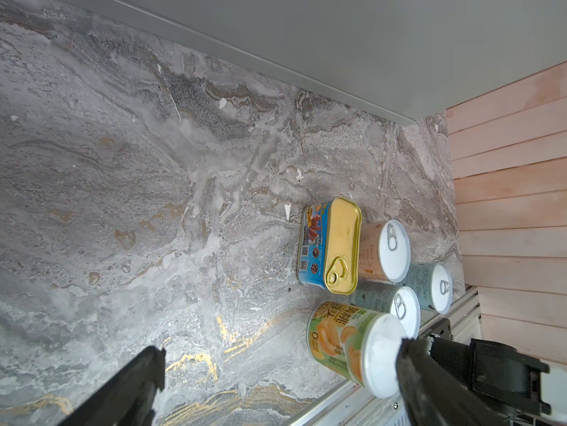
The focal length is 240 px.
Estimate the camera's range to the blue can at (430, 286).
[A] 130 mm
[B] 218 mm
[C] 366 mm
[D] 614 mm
C
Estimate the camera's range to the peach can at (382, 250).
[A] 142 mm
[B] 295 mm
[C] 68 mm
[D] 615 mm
B
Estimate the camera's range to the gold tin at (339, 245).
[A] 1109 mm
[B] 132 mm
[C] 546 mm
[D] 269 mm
D
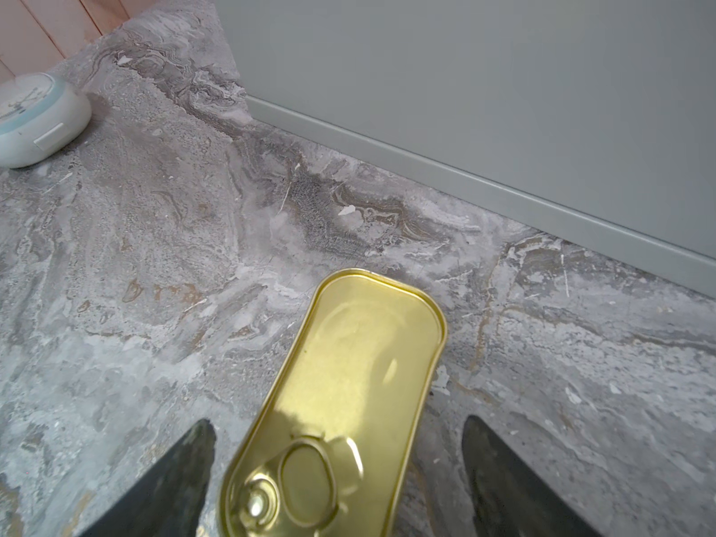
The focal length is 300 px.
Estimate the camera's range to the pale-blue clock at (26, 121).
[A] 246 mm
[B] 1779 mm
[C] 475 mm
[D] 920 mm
A
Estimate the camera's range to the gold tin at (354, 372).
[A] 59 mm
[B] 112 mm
B
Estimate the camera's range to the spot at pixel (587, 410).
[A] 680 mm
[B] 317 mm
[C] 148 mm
C
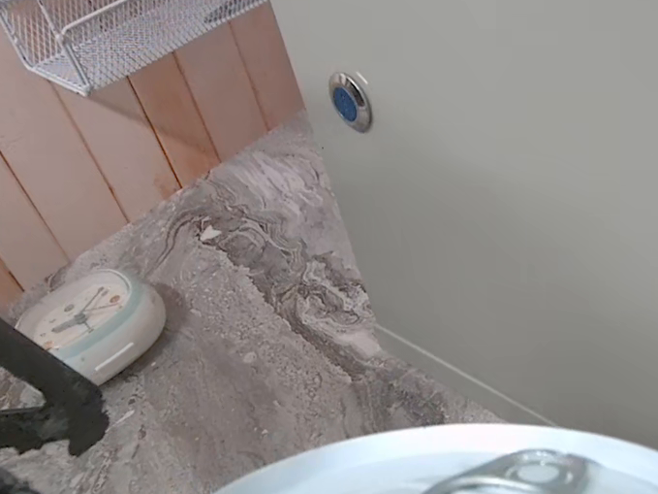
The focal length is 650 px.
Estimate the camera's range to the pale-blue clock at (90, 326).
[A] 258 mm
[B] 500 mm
B
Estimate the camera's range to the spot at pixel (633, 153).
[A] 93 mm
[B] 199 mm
B
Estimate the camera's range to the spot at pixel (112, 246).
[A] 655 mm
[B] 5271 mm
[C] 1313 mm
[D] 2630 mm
A
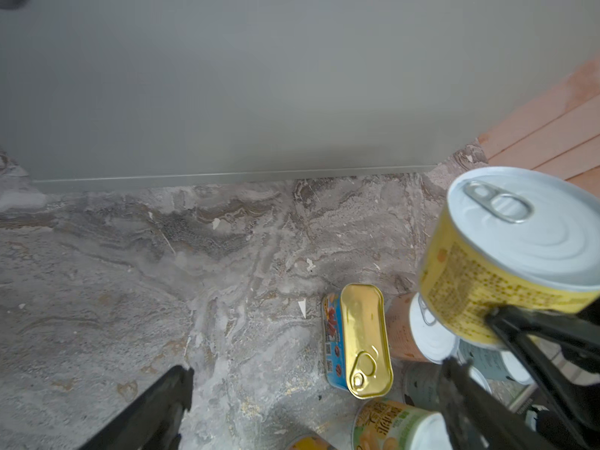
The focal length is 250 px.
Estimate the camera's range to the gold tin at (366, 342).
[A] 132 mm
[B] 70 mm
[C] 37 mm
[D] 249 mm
D
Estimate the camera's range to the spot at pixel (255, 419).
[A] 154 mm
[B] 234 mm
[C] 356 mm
B
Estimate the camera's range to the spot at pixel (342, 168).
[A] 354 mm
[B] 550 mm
A
